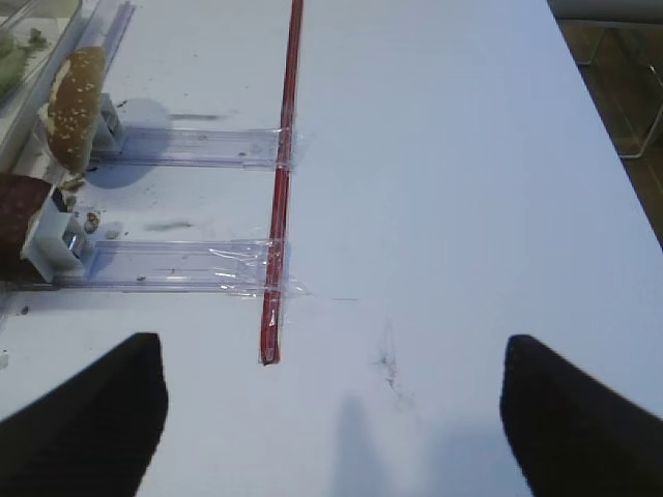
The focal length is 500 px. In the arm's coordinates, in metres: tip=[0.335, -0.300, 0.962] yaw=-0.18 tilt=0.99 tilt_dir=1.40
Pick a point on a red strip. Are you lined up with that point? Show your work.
Red strip: pixel (270, 354)
Spot straight below the gripper: (331, 489)
Error right in the image ≈ -0.036 m
Error up in the image ≈ 0.072 m
Image right, in the arm's axes = (cos(yaw), sin(yaw)) = (cos(-0.18), sin(-0.18)) = (0.984, -0.179)
Image up, in the arm's axes = (-sin(yaw), cos(yaw)) = (0.179, 0.984)
Move = error right · image right + error up · image up = -0.036 · (0.984, -0.179) + 0.072 · (0.179, 0.984) = (-0.023, 0.077) m
Goal = tip + move = (0.335, -0.300) + (-0.023, 0.077) = (0.312, -0.223) m
Distance to move = √((-0.023)² + 0.077²) = 0.080 m
Lined up (within 0.02 m)? 0.080 ≥ 0.02, so no
